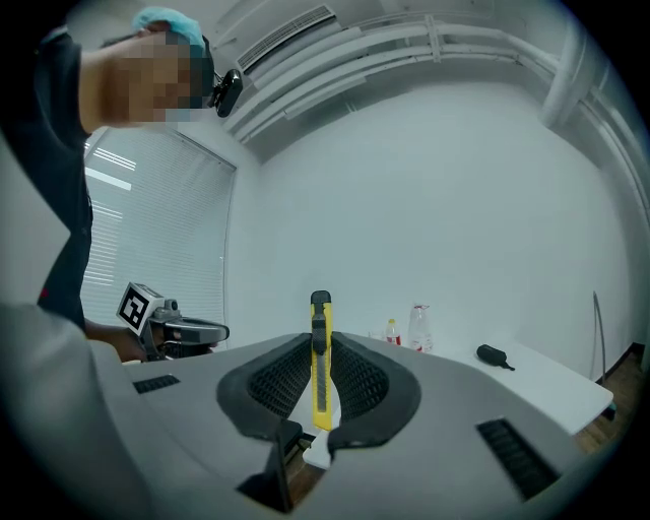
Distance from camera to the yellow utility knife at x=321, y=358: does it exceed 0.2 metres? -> no
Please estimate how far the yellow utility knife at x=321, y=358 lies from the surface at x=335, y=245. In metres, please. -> 0.868 metres
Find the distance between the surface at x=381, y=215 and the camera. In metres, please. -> 0.849 metres
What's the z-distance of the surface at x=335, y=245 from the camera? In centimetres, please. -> 95.3 centimetres
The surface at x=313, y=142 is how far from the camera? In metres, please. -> 1.237 metres
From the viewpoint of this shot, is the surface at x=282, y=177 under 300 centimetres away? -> yes
